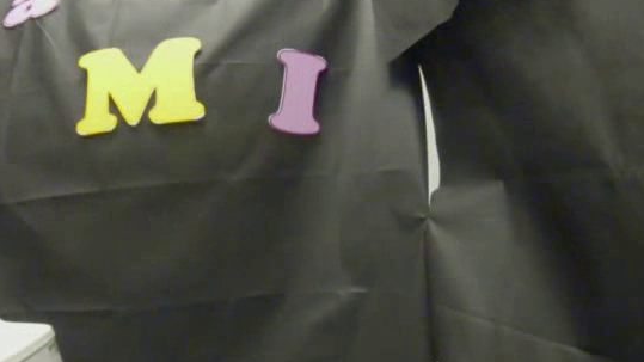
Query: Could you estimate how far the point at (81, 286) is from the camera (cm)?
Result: Its depth is about 94.8 centimetres.
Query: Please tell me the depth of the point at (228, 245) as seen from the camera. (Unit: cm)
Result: It's 107.6 centimetres away.
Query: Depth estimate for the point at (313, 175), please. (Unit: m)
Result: The point at (313, 175) sits about 1.168 metres away.
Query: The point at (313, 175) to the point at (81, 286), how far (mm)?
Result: They're about 805 millimetres apart.
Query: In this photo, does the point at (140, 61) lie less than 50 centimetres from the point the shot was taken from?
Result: no
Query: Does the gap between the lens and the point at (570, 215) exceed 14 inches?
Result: yes
